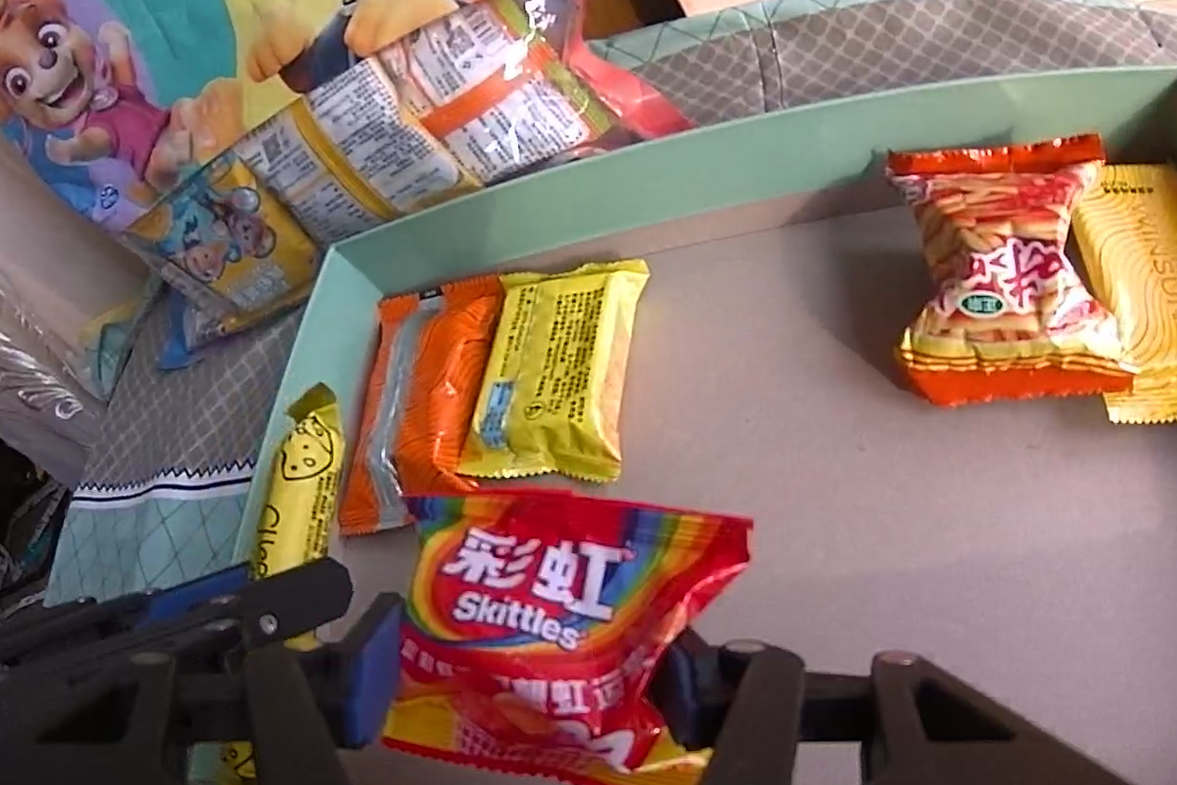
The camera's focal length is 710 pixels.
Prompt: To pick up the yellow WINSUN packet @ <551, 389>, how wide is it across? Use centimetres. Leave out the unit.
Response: 5.3

